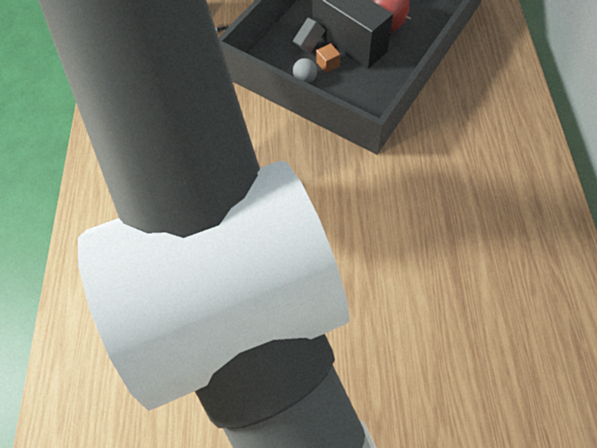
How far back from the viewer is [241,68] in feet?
2.701

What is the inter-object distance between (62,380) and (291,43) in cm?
63.1

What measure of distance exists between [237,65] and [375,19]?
0.230 meters

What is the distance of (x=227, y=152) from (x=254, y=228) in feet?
0.135

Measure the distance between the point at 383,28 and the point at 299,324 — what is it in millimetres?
675

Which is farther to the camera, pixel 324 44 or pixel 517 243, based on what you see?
pixel 324 44

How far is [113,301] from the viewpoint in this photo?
24.4 cm

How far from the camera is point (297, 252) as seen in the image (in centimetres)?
25.5

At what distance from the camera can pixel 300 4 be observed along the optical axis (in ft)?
3.100

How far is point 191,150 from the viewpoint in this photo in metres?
0.253

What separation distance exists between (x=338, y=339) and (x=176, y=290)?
452mm

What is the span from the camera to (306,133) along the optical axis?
2.683ft

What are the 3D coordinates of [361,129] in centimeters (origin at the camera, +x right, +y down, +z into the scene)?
(9.4, -14.2, 76.5)

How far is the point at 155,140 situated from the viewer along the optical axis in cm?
25.0

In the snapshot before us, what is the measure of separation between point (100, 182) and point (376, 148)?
1.370ft

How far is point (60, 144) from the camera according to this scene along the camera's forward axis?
1.599m

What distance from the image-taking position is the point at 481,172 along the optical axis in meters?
0.773

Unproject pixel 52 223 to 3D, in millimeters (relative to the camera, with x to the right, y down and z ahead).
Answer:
(-678, -1, 1479)

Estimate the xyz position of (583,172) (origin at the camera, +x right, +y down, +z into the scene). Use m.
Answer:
(0.483, -0.088, 0.836)
